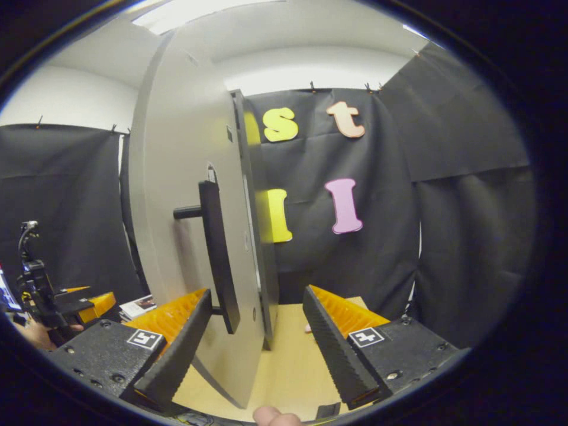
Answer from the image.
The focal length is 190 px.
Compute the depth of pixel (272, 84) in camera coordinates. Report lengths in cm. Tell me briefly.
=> Roughly 104 centimetres from the viewpoint.
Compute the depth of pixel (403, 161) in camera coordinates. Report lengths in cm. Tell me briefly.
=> Roughly 89 centimetres from the viewpoint.
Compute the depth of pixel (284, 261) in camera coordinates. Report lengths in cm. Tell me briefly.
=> Roughly 100 centimetres from the viewpoint.
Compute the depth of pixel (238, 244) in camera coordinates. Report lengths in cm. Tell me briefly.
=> Roughly 36 centimetres from the viewpoint.
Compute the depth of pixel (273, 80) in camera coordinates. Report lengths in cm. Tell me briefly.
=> Roughly 104 centimetres from the viewpoint.
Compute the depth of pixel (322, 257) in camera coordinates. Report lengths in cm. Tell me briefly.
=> Roughly 98 centimetres from the viewpoint.
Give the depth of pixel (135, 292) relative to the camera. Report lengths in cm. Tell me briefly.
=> Roughly 83 centimetres from the viewpoint.
